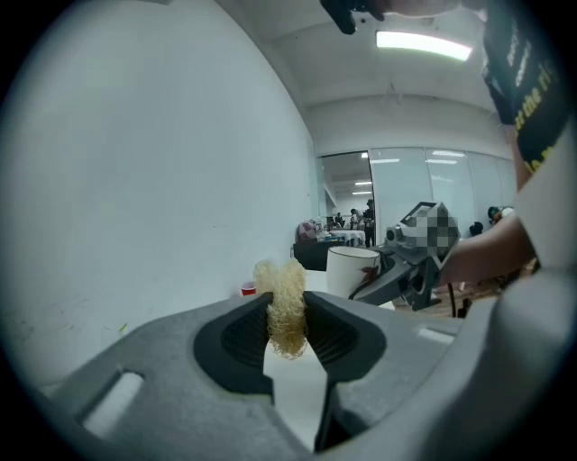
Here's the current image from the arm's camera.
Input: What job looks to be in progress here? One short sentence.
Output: Someone seems to be using grippers to clean a white cup with a fibrous scrubber.
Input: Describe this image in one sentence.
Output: A wide-angle gripper view shows dark jaws holding a pale yellow fibrous scrubber, with a white cup by another gripper at the right and a bright room with glass partitions and people behind.
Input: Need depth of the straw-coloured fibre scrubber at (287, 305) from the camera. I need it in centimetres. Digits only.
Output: 10.1
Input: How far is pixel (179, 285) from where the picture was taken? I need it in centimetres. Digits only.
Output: 32.6
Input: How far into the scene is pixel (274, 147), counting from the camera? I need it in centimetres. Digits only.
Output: 85.8
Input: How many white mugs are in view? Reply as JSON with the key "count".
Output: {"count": 1}
